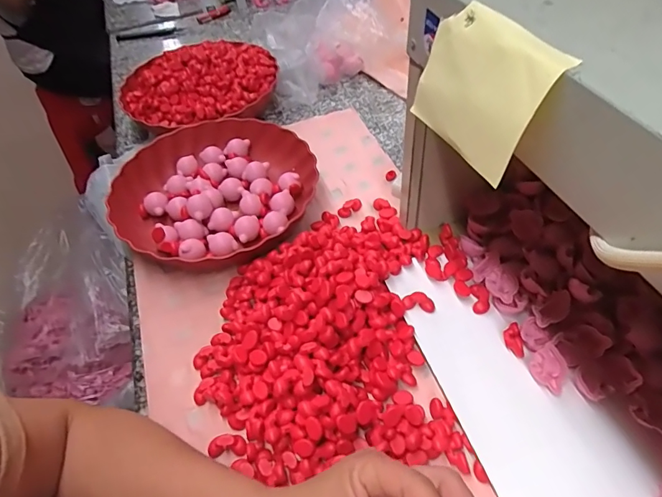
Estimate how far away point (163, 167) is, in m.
0.526
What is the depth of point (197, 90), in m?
0.652
